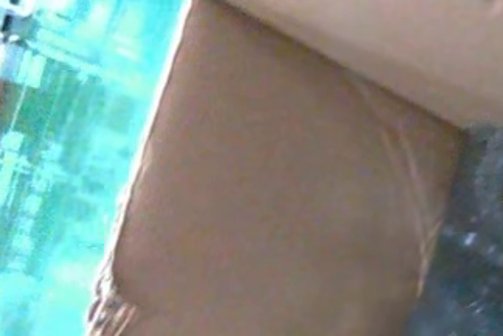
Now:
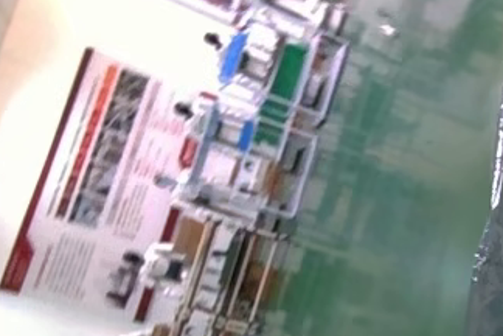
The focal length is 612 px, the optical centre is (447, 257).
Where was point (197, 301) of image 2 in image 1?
out of view
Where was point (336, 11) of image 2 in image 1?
out of view
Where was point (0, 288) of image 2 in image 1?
out of view
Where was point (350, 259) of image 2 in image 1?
[100, 73]
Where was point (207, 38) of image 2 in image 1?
out of view
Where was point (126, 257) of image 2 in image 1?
out of view
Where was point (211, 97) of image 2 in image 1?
out of view
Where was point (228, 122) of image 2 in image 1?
out of view
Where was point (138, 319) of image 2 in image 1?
out of view
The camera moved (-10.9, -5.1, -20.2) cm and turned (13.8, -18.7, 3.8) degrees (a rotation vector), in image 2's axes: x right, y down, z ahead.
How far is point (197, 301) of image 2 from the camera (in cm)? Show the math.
In image 1: out of view, so can't triangulate
Depth by eye ≈ 629.8 cm
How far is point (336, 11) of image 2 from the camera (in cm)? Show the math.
In image 1: out of view, so can't triangulate
Depth by eye ≈ 680.0 cm
